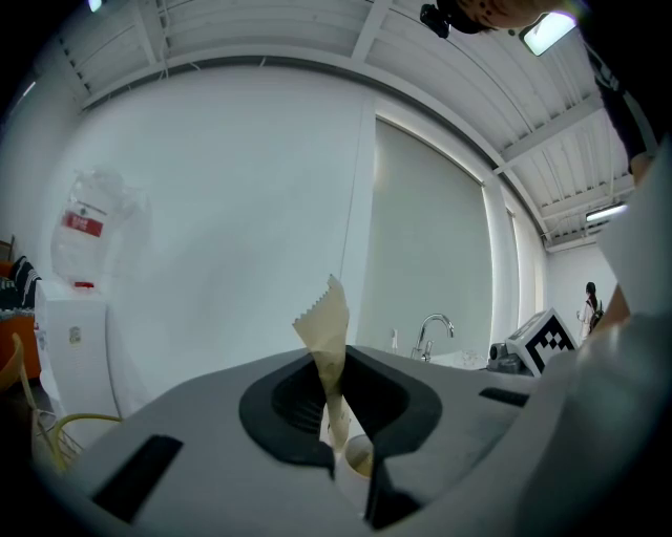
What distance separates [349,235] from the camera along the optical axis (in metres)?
0.613

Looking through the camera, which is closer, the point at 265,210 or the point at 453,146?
the point at 265,210

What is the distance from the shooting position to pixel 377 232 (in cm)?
85.5

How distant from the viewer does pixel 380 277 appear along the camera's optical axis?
819 mm

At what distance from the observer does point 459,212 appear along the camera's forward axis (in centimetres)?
115.5

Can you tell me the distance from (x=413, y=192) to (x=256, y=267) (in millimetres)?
1111

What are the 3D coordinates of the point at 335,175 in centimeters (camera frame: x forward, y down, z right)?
(64.3, -42.2, 0.1)

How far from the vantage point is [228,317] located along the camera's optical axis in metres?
0.455

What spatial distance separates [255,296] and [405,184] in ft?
3.807

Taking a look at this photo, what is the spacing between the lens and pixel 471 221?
1204mm

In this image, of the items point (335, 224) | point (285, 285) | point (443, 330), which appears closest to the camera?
point (285, 285)

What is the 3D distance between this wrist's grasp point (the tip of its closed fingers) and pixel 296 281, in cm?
44.6

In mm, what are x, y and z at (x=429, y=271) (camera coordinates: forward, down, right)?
(934, 6, 612)

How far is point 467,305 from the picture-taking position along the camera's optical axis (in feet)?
3.339

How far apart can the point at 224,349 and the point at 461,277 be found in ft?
4.868

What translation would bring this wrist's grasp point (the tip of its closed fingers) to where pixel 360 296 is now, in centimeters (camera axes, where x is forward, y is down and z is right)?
(48.1, 4.6, 8.9)

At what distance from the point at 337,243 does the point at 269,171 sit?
0.419 meters

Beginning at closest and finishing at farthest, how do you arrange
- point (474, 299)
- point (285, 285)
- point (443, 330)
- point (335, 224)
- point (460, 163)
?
point (285, 285) < point (335, 224) < point (443, 330) < point (474, 299) < point (460, 163)

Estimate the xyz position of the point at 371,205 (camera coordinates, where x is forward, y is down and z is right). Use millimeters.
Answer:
(675, -295, 162)

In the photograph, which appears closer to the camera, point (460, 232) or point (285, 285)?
point (285, 285)

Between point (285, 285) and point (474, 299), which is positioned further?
point (474, 299)

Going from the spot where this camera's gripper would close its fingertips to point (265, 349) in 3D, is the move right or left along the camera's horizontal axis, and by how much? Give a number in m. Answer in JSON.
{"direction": "left", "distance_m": 0.241}

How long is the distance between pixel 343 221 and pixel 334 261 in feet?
0.561

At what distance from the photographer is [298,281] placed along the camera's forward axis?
0.534 metres

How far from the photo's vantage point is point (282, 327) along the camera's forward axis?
497mm

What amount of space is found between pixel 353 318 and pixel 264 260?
14.89 inches

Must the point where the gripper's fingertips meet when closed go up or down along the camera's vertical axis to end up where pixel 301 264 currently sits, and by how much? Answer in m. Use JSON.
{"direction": "up", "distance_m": 0.072}
